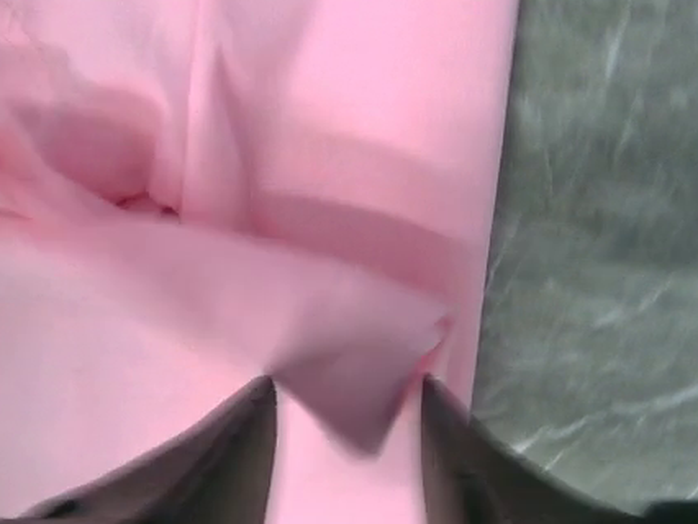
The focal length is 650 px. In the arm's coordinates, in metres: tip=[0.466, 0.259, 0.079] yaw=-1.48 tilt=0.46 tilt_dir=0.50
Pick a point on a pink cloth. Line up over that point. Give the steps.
Pink cloth: at (281, 85)
Going straight down, the gripper lands at: (368, 339)
Offset right in the picture ≈ -0.029 m
Offset up in the picture ≈ 0.061 m
Picture right, in the arm's axes = (cos(yaw), sin(yaw)) = (cos(-1.48), sin(-1.48)) = (0.091, -0.996)
Picture up, in the arm's axes = (-sin(yaw), cos(yaw)) = (0.996, 0.091)
Move = offset right × picture right + offset up × picture up = -0.029 × (0.091, -0.996) + 0.061 × (0.996, 0.091) = (0.058, 0.034) m
Goal = tip + move = (0.466, 0.259) + (0.058, 0.034) = (0.524, 0.293) m
Length of the move = √(0.058² + 0.034²) = 0.067 m
Already lined up (within 0.02 m)? 0.067 ≥ 0.02, so no
